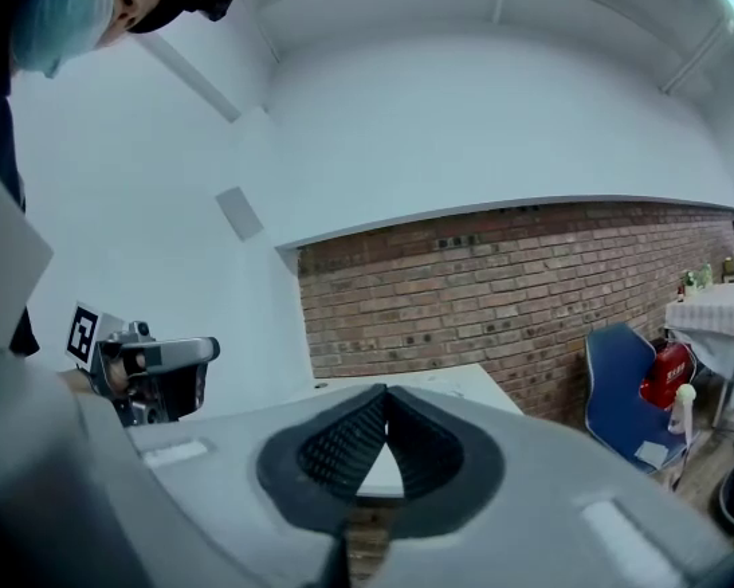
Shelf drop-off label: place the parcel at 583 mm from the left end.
Estimate the distance between the camera and point <400, 181>.
Answer:
Approx. 782 millimetres
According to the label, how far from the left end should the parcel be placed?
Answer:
The parcel should be placed 583 mm from the left end.
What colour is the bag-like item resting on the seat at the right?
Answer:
The item is red.
Depth estimate for the table at <446, 380>, please.
Answer:
Approx. 739 millimetres
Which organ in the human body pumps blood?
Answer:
The heart pumps blood around the body.
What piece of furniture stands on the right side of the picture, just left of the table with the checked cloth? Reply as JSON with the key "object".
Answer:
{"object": "chair"}
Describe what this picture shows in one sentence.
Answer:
A wide-angle view past a gripper's jaws shows a room with a brick and white wall, a white table, a chair on the right, and a person in a face mask holding a device with a black-and-white marker on the left.
